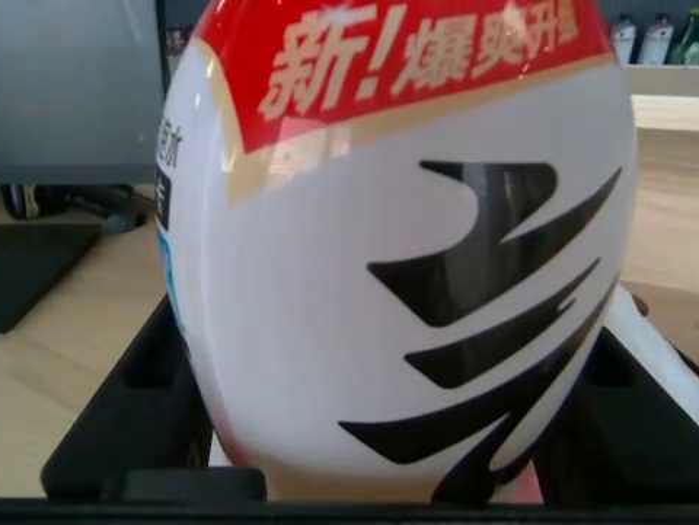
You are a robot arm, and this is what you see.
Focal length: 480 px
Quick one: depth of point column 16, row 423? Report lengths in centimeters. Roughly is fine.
29 centimeters or so.
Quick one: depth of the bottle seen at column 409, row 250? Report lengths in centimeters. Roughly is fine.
6 centimeters or so.
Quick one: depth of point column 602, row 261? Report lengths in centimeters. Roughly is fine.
7 centimeters or so.
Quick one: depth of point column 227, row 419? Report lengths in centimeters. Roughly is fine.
7 centimeters or so.
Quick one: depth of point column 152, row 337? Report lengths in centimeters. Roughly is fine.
9 centimeters or so.
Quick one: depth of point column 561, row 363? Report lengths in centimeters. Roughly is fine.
7 centimeters or so.
